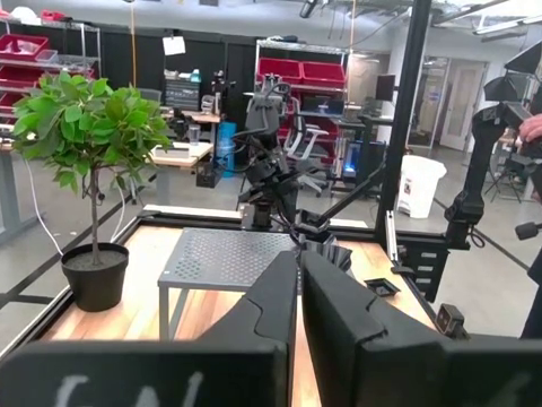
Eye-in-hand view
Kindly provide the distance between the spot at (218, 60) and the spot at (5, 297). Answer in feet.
Around 11.6 ft, point to point.
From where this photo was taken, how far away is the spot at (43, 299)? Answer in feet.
It's about 6.7 ft away.
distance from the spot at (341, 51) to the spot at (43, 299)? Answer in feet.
About 13.2 ft, straight-line.
